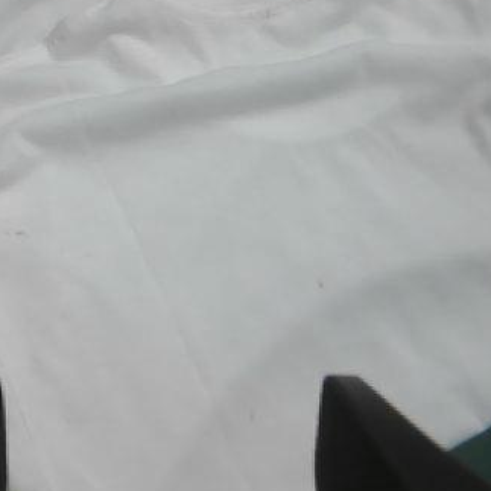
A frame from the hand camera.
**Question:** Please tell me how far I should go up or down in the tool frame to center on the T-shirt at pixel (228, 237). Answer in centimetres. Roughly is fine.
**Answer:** down: 7

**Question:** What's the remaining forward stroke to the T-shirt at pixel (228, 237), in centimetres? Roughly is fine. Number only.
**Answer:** 26

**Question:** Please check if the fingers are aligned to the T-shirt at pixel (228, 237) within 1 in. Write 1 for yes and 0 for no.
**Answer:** 0

